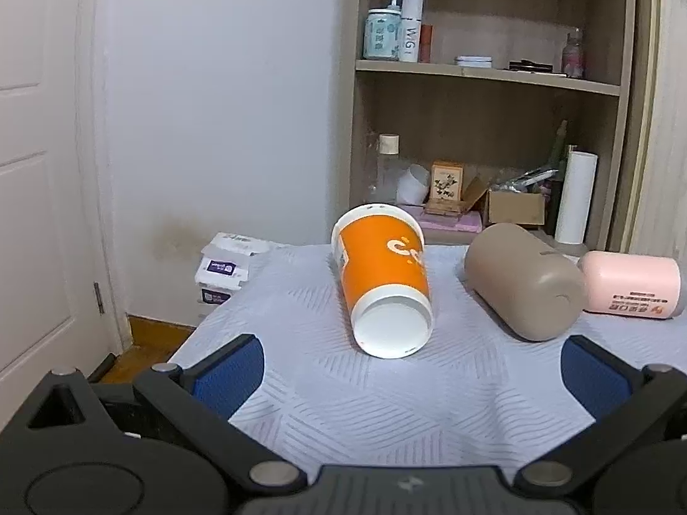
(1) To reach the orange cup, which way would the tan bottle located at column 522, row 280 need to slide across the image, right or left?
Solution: Left
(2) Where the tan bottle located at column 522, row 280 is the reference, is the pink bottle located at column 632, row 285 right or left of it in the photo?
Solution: Right
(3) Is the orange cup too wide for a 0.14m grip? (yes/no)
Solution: No
